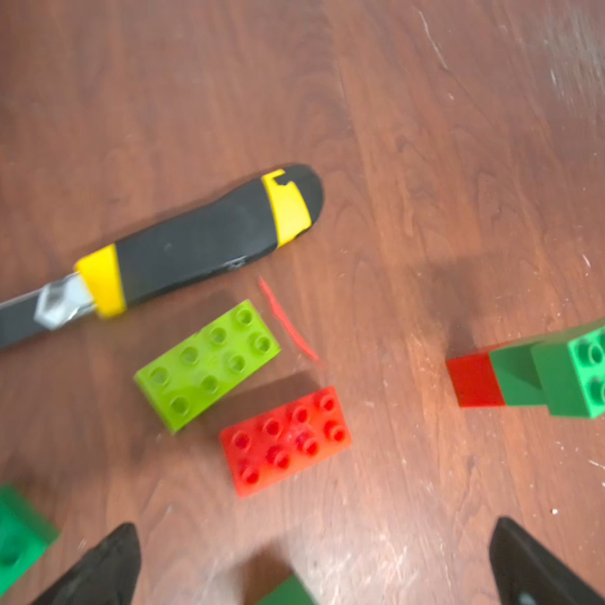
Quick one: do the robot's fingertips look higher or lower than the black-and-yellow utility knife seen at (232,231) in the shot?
Lower
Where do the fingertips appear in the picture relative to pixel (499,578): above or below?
Above
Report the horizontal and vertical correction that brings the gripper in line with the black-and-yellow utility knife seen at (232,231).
Left by 47 millimetres, then up by 44 millimetres
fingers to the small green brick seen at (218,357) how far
103 millimetres
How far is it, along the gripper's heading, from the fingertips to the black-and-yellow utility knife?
133 millimetres
